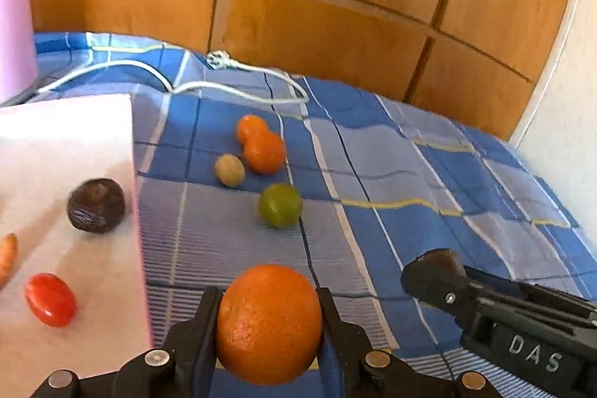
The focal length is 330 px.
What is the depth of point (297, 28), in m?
0.481
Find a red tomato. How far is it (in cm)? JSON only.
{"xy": [51, 308], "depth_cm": 13.3}
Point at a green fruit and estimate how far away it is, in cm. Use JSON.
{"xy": [280, 205], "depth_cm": 23.5}
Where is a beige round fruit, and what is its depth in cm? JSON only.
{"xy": [230, 170], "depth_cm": 26.7}
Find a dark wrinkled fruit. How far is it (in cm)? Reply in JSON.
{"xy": [95, 205], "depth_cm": 18.8}
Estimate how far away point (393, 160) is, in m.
0.372
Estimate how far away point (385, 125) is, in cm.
43.2
